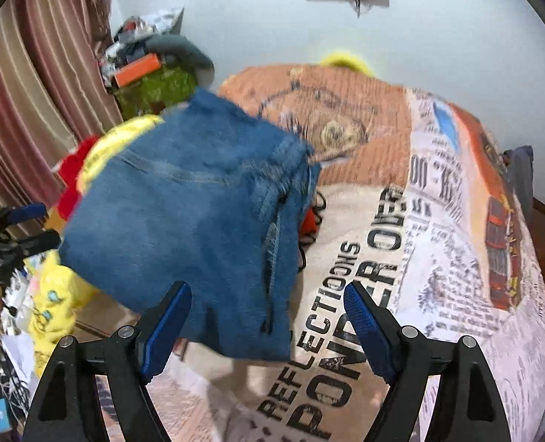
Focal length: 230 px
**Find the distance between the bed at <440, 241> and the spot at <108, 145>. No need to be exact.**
About 600 mm

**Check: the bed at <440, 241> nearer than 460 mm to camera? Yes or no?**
Yes

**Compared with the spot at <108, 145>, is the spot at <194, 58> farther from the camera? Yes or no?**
Yes

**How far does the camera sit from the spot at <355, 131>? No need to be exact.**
About 397 mm

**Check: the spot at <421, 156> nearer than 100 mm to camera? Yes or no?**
No

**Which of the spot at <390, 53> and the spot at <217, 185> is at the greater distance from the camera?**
The spot at <390, 53>

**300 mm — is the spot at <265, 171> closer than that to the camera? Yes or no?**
Yes

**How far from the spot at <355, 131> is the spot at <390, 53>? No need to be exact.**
About 910 mm

